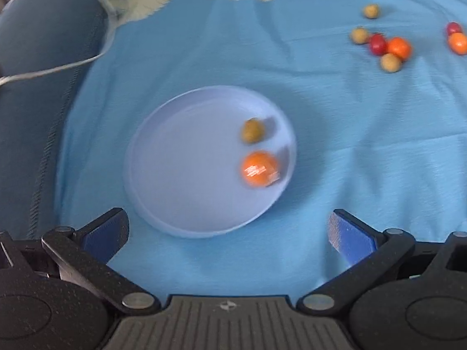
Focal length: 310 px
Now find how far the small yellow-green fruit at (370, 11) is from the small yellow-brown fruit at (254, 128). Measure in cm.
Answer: The small yellow-green fruit at (370, 11) lies at a distance from the small yellow-brown fruit at (254, 128) of about 29.6 cm.
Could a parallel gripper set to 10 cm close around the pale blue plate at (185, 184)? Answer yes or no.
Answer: No
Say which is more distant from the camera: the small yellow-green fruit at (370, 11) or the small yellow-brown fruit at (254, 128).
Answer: Checking the small yellow-green fruit at (370, 11) against the small yellow-brown fruit at (254, 128), the farther from the camera turns out to be the small yellow-green fruit.
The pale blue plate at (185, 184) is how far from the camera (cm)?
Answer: The z-distance from the camera to the pale blue plate at (185, 184) is 34.8 cm.
